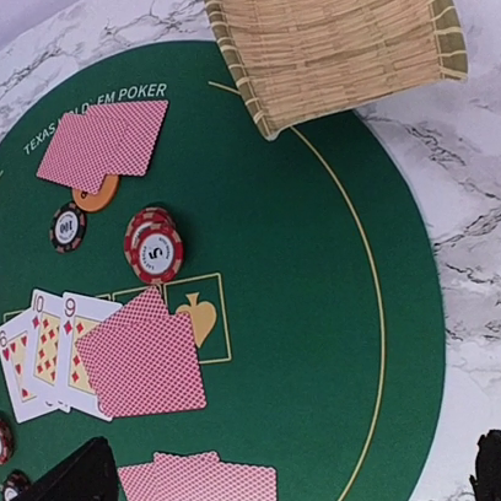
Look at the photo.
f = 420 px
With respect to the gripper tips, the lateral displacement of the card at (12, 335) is 24.6 cm left.
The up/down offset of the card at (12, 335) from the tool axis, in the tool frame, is 11.5 cm down.
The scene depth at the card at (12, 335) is 31.1 cm.
